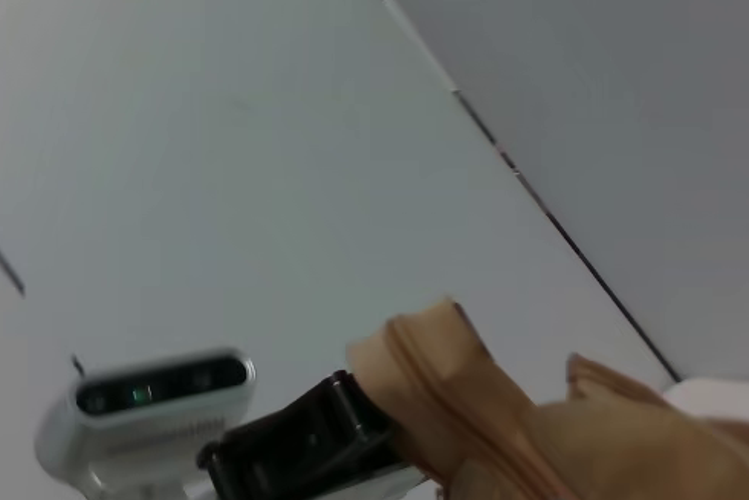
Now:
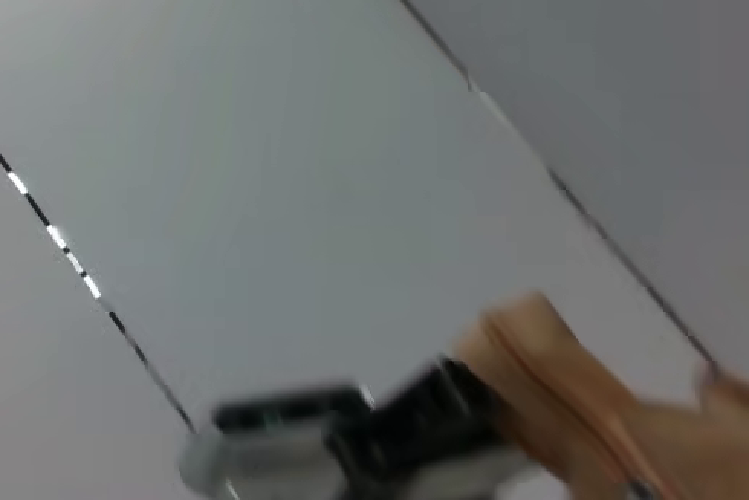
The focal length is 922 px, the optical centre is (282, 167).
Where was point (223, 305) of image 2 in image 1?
[116, 242]
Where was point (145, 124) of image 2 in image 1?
[32, 44]
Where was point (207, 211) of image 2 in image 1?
[100, 142]
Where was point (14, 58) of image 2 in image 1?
out of view
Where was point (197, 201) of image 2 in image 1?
[90, 130]
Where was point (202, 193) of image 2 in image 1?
[95, 121]
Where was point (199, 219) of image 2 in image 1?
[91, 150]
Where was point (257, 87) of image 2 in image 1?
[158, 7]
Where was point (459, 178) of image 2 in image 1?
[371, 111]
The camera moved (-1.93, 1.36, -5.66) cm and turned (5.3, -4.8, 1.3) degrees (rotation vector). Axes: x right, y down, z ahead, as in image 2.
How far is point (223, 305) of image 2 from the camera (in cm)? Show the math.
In image 1: (116, 242)
Lens distortion: small
With the camera's turn undone = (116, 242) rotated by (-5.3, 4.8, -1.3) degrees = (196, 330)
Shift in x = 196 - 223 = -27 px
Pixels from centre = 196 - 282 = -86 px
Depth = (focal length * move right - pixels from centre * move ahead) / shift = (922 * (-1.93) - (-86) * (-5.66)) / (-27) = (-1779.46 - 486.76) / (-27) = -2266.22 / (-27) = 83.9 cm
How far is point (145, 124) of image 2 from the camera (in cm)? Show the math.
In image 1: (32, 44)
Lens distortion: small
With the camera's turn undone = (32, 44) rotated by (-5.3, 4.8, -1.3) degrees = (113, 136)
Shift in x = 113 - 145 = -32 px
Pixels from centre = 113 - 282 = -169 px
Depth = (focal length * move right - pixels from centre * move ahead) / shift = (922 * (-1.93) - (-169) * (-5.66)) / (-32) = (-1779.46 - 956.54) / (-32) = -2736 / (-32) = 85.5 cm
